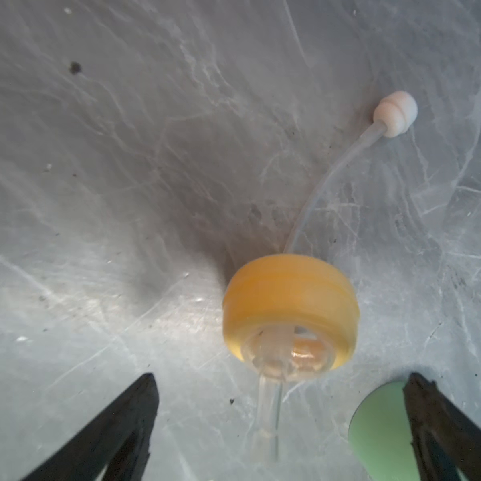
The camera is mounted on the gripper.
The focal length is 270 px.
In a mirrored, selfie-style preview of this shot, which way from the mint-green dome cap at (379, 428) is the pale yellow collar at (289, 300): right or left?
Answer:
right
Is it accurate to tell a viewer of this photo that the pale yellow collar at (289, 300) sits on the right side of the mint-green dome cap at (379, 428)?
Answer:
no
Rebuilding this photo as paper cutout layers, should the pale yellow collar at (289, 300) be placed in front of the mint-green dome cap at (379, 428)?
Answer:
yes
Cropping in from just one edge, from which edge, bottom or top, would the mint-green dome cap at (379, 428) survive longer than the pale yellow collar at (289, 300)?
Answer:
top
